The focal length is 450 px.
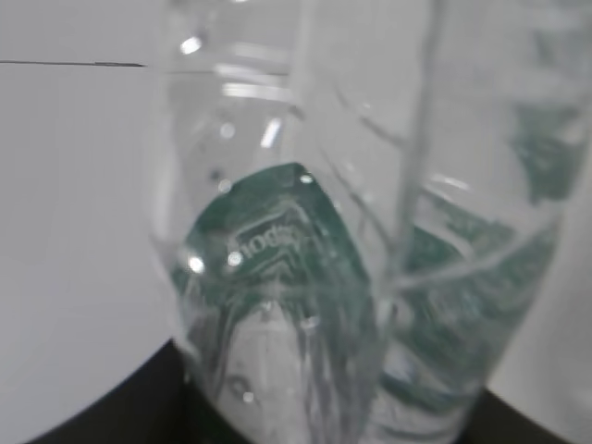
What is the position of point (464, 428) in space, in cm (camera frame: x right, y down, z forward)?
(2.5, 3.3, 6.9)

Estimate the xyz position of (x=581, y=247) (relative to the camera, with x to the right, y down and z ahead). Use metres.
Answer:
(0.120, 0.017, 0.193)

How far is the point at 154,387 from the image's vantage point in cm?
7.9

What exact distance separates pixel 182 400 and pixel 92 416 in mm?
13

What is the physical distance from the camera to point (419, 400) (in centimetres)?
7.8

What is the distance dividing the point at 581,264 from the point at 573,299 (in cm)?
1.6

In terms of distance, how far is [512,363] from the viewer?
0.238 metres

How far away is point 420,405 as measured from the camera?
0.076 metres

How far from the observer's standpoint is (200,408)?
7.7cm

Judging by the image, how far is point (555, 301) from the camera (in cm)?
20.8

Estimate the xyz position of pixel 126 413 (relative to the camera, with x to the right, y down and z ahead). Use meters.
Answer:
(-0.026, 0.032, 0.072)

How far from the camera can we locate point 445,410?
7.5cm

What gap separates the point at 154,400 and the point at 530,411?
21.5cm

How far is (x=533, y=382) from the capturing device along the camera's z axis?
223mm

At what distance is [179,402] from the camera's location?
0.075m
